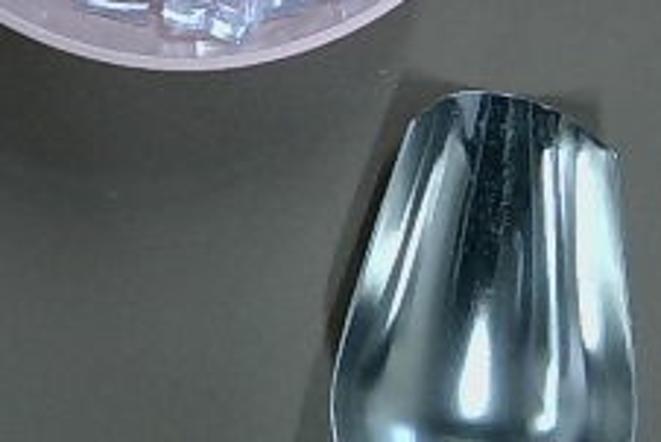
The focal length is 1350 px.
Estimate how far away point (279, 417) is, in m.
0.462
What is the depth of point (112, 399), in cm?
45.7
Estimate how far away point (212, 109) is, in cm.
45.5
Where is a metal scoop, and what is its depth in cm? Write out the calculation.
Location: (486, 402)
Endpoints: (334, 430), (633, 430)
Apparent size = 633 − 334 = 299 px
Physical size ≈ 9.5 cm
Depth = focal length × physical size / apparent size = 1350 × 9.5 / 299 = 42.9 cm
